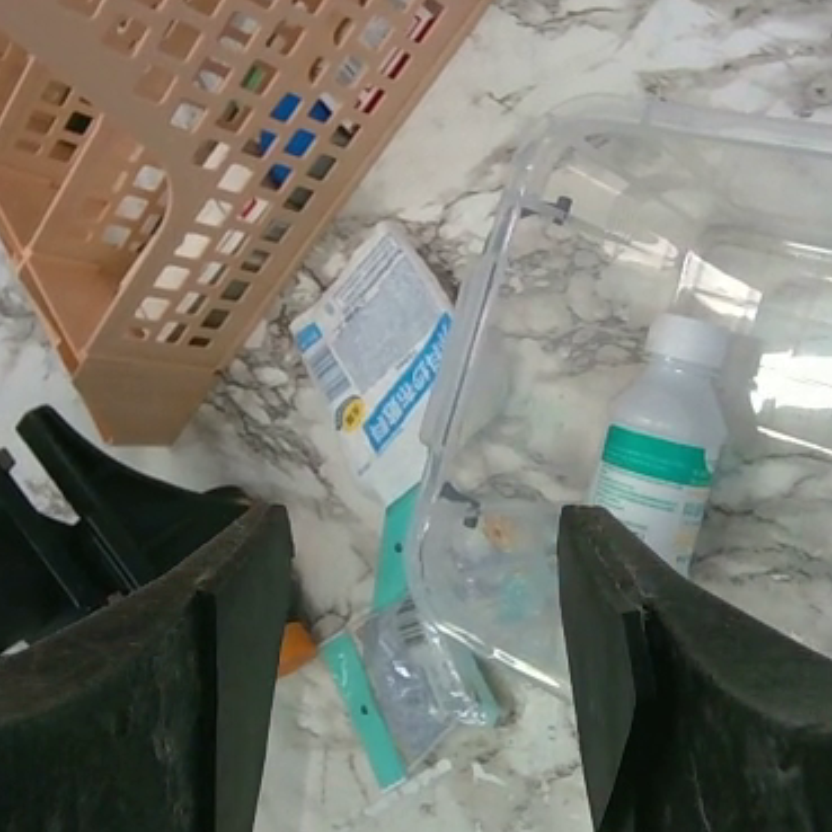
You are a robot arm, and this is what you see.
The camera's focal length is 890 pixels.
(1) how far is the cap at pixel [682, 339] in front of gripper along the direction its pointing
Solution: 139 millimetres.
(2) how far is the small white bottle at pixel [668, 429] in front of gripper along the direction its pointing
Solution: 113 millimetres.
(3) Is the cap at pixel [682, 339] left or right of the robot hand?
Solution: Right.
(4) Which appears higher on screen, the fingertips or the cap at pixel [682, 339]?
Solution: The cap at pixel [682, 339].
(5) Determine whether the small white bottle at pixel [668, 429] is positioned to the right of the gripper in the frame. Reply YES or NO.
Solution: YES.
